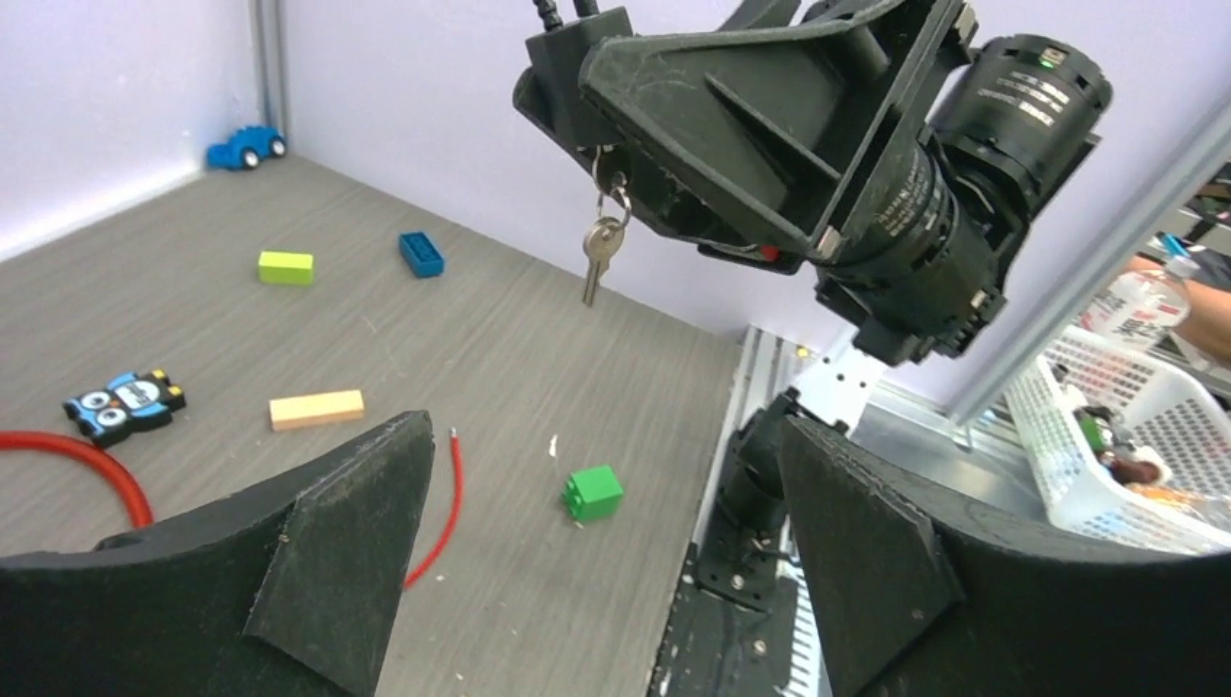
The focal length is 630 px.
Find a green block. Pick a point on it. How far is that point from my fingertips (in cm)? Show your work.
Where the fingertips would meet: at (602, 428), depth ~ 14.9 cm
Green block: at (591, 494), depth ~ 54.4 cm
Forward = object depth - fingertip depth = 54.4 - 14.9 = 39.5 cm
Right of the fingertips ~ -1.8 cm
Down from the fingertips ~ 10.6 cm
Total distance = sqrt(forward**2 + right**2 + down**2) = sqrt(39.5**2 + (-1.8)**2 + 10.6**2) = 40.9 cm
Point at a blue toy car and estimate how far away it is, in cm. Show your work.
Position in the image: (259, 144)
Opposite edges: (208, 164), (280, 134)
Size in pixels = sqrt((280 - 208)**2 + (164 - 134)**2) = 78 px
Real size ~ 9.8 cm
Distance from the camera = focal length * real size / size in pixels = 630 * 9.8 / 78 = 79.2 cm
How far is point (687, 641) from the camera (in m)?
0.500
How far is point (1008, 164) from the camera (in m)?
0.248
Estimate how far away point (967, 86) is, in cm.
26.3
